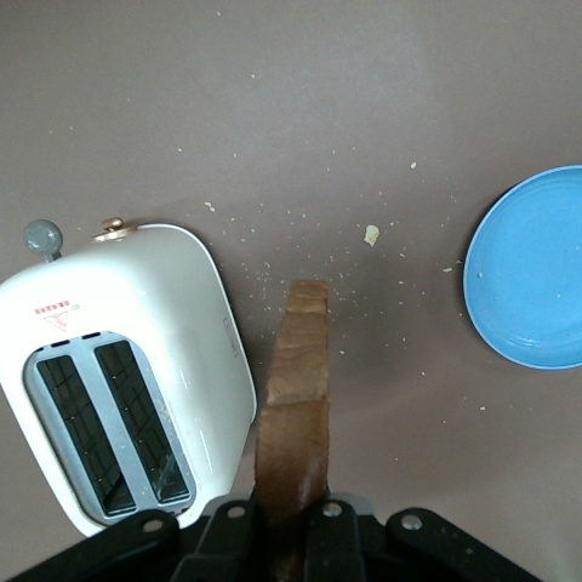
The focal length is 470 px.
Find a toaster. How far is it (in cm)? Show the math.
Pixel: (114, 344)
Edge pixels: (11, 406), (236, 331)
Size in the image = sqrt((236 - 11)**2 + (406 - 331)**2) = 237 px
Real size ~ 18.7 cm
Distance from the camera = focal length * real size / size in the image = 470 * 18.7 / 237 = 37.1 cm
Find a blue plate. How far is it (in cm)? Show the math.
Pixel: (566, 261)
Edge pixels: (566, 166), (566, 367)
Size in the image = 367 - 166 = 201 px
Real size ~ 19.9 cm
Distance from the camera = focal length * real size / size in the image = 470 * 19.9 / 201 = 46.5 cm
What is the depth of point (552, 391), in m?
0.505
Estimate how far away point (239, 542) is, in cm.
10.2
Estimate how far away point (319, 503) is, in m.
0.121
